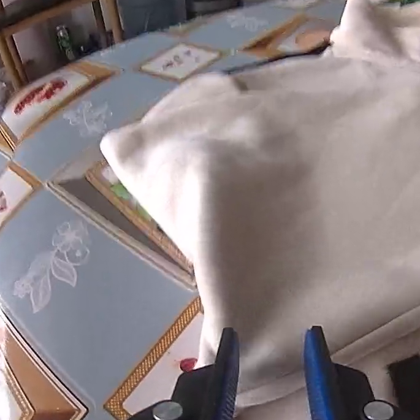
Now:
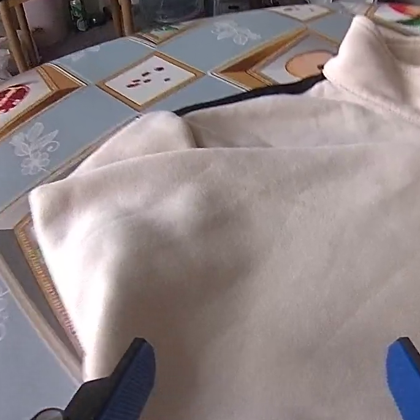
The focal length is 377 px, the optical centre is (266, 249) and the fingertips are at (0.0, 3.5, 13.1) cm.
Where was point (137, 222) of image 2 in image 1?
[212, 141]
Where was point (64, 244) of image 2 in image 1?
[146, 168]
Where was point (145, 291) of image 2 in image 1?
[232, 184]
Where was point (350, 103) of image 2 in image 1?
[357, 59]
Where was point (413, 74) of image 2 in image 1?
[403, 34]
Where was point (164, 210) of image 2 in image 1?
[231, 135]
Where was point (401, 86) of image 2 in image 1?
[396, 44]
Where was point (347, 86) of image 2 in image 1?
[352, 47]
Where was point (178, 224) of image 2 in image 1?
[247, 141]
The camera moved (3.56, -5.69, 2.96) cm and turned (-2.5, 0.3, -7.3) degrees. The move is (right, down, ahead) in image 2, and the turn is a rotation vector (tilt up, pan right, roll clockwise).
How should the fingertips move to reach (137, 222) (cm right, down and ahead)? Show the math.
Match in image 1: (212, 141)
Lens distortion: small
With the camera's turn undone = (212, 141) rotated by (2.5, -0.3, 7.3) degrees = (225, 117)
Disparity in y = 117 − 222 = -105 px
Pixels from centre = 117 − 249 = -132 px
Depth = (focal length × move down − pixels from centre × move ahead) ÷ disparity = (377 × (-5.69) − (-132) × 2.96) ÷ (-105) = (-2145.13 − (-390.72)) ÷ (-105) = -1754.41 ÷ (-105) = 16.7 cm
Right of the camera ≈ -6.0 cm
Down from the camera ≈ -1.2 cm
Offset = (right, down, depth) − fingertips = (-6.0, -1.2, 16.7) − (0.0, 3.5, 13.1) = (-6.0, -4.7, 3.6) cm
Would closing now pinch that exact spot? no
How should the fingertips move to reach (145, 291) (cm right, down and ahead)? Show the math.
Match in image 1: (232, 184)
Lens distortion: small
With the camera's turn undone = (232, 184) rotated by (2.5, -0.3, 7.3) degrees = (239, 163)
Disparity in y = 163 − 291 = -128 px
Pixels from centre = 163 − 249 = -86 px
Depth = (focal length × move down − pixels from centre × move ahead) ÷ disparity = (377 × (-5.69) − (-86) × 2.96) ÷ (-128) = (-2145.13 − (-254.56)) ÷ (-128) = -1890.57 ÷ (-128) = 14.8 cm
Right of the camera ≈ -4.9 cm
Down from the camera ≈ 1.7 cm
Offset = (right, down, depth) − fingertips = (-4.9, 1.7, 14.8) − (0.0, 3.5, 13.1) = (-4.9, -1.8, 1.7) cm
Would closing now pinch that exact spot? no
